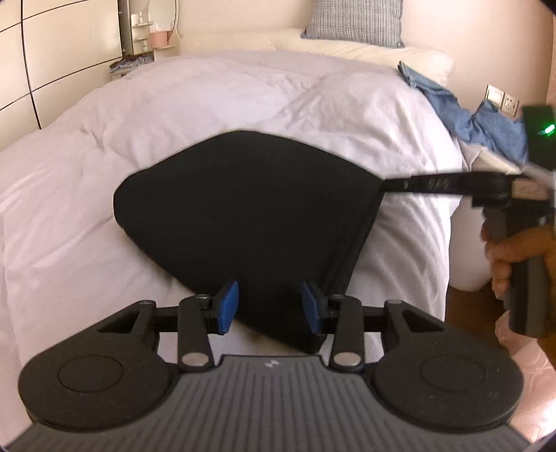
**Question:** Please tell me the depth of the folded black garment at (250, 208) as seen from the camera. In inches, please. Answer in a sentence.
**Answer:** The scene depth at the folded black garment at (250, 208) is 9.0 in.

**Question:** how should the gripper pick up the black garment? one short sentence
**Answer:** Pinch a fold or edge of the fabric and lift slowly so it doesn't drag the sheet along.

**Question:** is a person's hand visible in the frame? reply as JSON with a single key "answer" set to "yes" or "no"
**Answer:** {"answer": "yes"}

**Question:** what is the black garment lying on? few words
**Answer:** on the white-sheeted bed

